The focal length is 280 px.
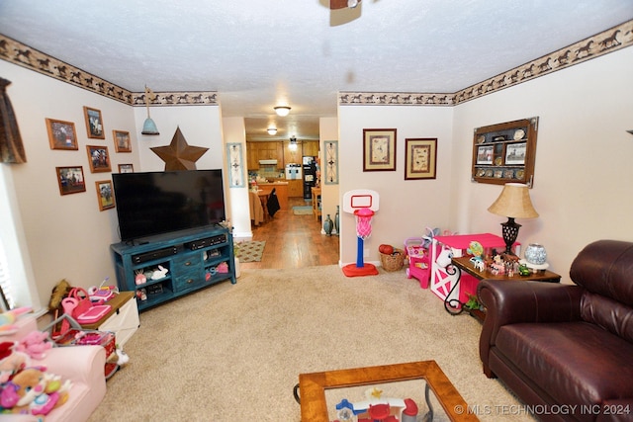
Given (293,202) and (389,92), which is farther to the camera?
(293,202)

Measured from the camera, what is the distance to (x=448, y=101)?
367 centimetres

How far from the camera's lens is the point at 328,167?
5570mm

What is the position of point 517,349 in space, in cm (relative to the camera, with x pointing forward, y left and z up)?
(159, -116, -80)

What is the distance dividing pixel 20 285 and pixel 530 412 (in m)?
3.33

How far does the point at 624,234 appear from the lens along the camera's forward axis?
1898 mm

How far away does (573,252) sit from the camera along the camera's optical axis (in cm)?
224

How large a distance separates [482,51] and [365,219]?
2.03 m

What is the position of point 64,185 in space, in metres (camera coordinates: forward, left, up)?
(2.22, 2.03, 0.21)

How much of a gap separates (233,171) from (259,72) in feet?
10.3

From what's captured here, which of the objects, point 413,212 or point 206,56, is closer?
point 206,56

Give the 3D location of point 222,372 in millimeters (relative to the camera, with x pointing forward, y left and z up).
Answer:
(1979, 679, -1158)

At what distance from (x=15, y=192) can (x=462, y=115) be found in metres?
4.36

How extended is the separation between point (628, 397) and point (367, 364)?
1.31 metres

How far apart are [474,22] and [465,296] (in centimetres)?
234

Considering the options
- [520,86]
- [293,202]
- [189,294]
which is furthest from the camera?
[293,202]

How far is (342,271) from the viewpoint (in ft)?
12.3

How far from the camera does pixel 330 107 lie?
4.36m

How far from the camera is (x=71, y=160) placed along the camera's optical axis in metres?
2.30

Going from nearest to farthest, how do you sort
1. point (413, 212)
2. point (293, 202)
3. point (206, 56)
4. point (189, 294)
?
point (206, 56)
point (189, 294)
point (413, 212)
point (293, 202)

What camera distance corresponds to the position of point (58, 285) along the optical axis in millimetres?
2117

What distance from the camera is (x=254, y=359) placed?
2.10 meters

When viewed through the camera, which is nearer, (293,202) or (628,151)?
(628,151)
